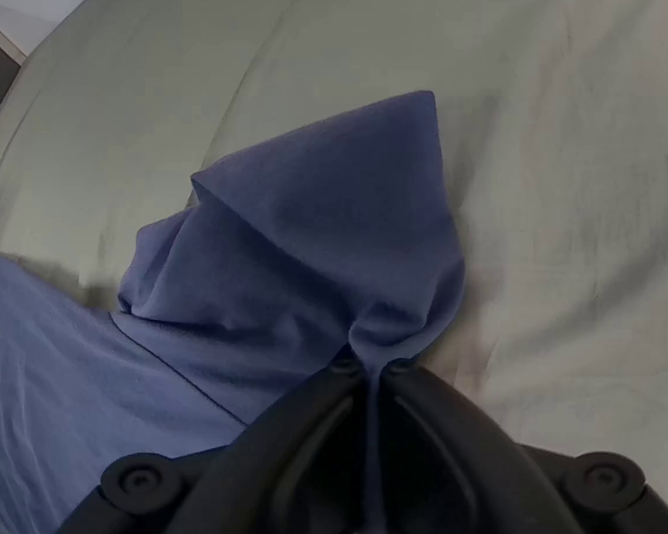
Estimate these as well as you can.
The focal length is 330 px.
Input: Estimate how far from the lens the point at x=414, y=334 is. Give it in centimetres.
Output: 11.0 centimetres
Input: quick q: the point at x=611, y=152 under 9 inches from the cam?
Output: Yep
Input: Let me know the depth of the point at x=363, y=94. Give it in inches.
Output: 5.4 inches
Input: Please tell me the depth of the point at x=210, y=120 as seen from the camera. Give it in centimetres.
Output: 16.4 centimetres
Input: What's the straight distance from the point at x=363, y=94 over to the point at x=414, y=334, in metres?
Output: 0.107 metres
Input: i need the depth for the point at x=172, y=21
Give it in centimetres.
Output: 22.7 centimetres
